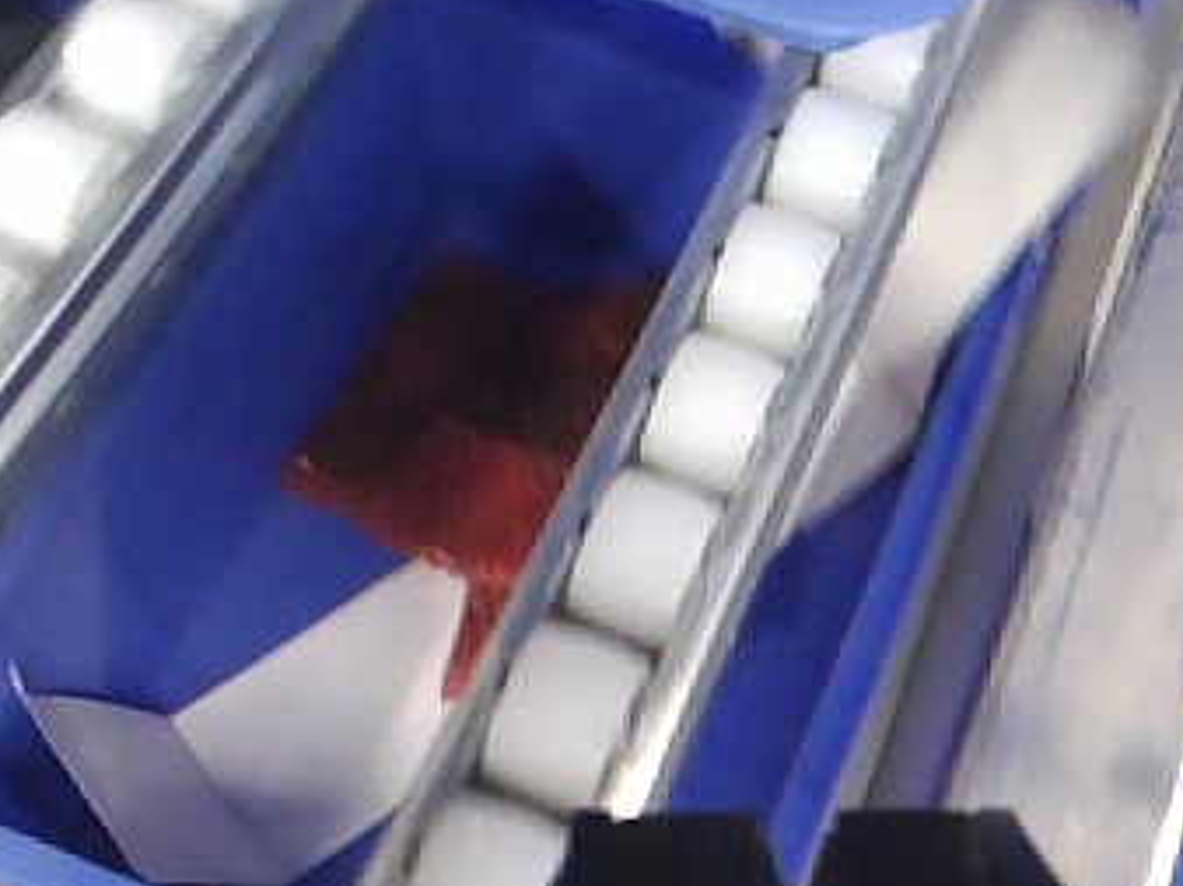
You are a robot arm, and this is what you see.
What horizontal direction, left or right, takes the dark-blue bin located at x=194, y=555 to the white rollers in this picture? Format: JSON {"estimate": "right"}
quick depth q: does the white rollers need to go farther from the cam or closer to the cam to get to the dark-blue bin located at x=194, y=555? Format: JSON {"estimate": "farther"}
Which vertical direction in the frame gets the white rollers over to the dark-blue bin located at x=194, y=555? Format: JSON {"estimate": "down"}
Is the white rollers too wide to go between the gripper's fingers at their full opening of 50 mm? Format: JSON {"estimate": false}
